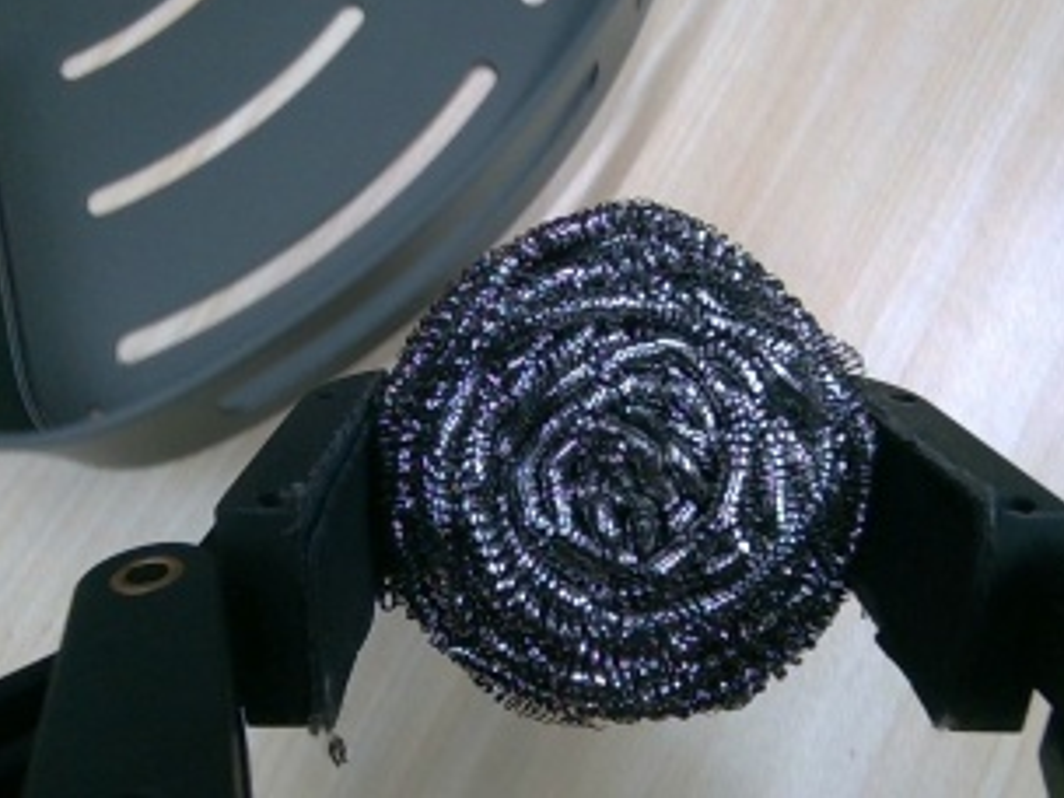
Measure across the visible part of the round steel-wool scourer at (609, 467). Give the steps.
True size: about 5.6 cm
Edge pixels: (438, 303), (799, 649)
Size in the image = sqrt((799 - 438)^2 + (649 - 303)^2) = 500 px
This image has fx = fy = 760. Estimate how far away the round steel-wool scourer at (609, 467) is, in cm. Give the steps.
Distance = focal length * true size / size in the image = 760 * 5.6 / 500 = 8.5 cm
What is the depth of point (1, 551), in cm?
17.4
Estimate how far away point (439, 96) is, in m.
0.198
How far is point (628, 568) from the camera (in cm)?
8.1
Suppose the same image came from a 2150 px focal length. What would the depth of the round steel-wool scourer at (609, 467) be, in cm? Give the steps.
Distance = focal length * true size / size in the image = 2150 * 5.6 / 500 = 24.1 cm
